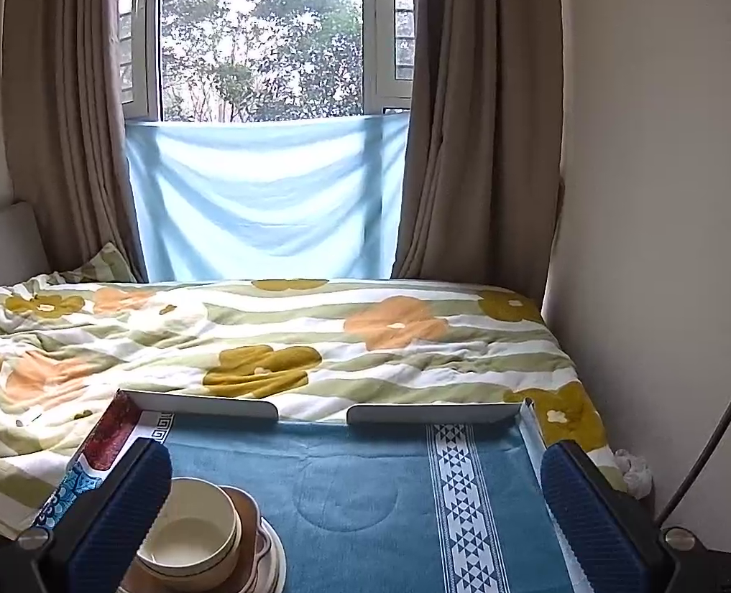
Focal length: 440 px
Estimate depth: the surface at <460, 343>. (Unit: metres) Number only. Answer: 1.19
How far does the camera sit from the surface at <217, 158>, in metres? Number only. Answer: 1.64
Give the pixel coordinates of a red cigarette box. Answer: Not visible.
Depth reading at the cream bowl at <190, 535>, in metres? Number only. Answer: 0.38
